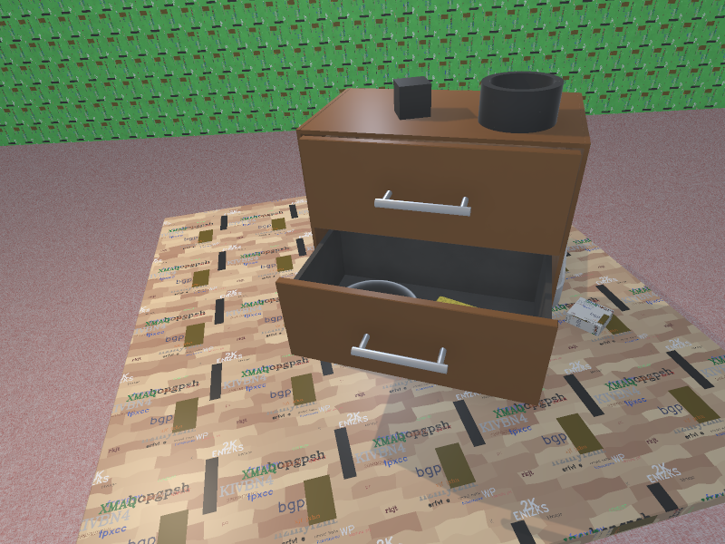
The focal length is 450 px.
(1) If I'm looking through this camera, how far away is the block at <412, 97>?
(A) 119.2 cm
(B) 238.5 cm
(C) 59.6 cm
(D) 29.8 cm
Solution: (C)
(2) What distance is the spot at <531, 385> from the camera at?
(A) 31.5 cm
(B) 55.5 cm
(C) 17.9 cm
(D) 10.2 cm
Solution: (B)
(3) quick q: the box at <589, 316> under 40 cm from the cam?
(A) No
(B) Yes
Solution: (A)
